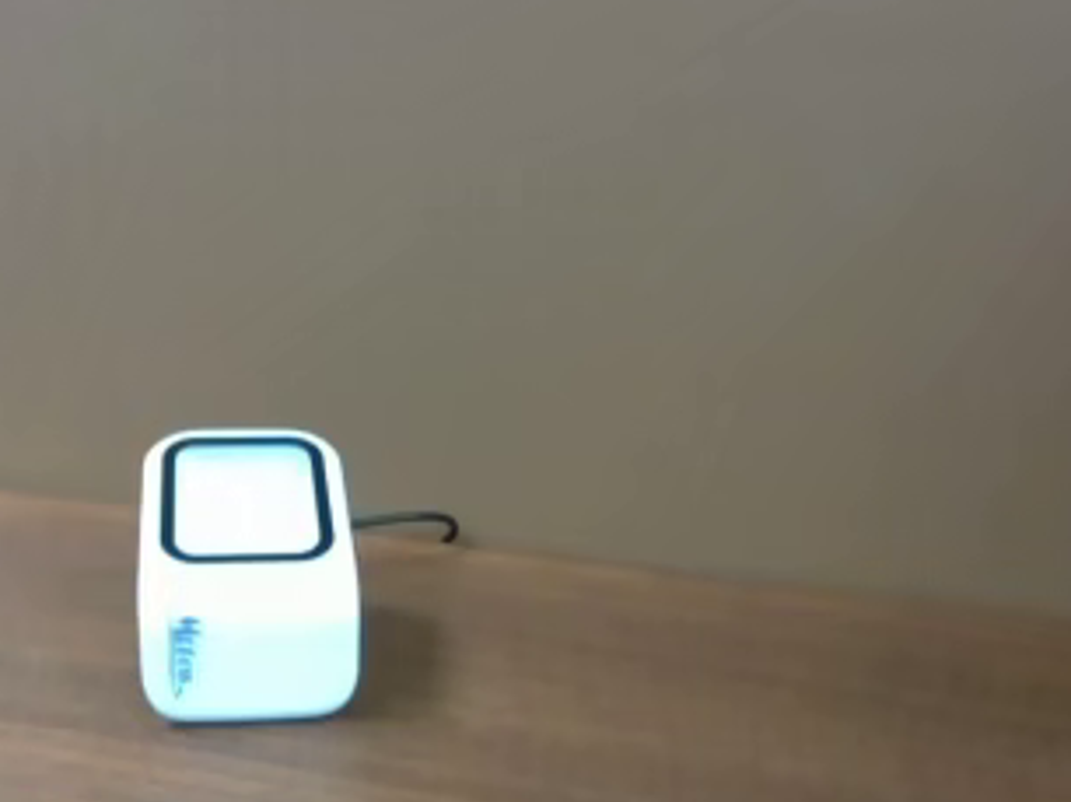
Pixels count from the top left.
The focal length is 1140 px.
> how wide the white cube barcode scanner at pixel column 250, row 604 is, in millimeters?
The white cube barcode scanner at pixel column 250, row 604 has a width of 85 millimeters.
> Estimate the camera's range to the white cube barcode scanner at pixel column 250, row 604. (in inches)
The camera sees the white cube barcode scanner at pixel column 250, row 604 at a depth of 17.7 inches.
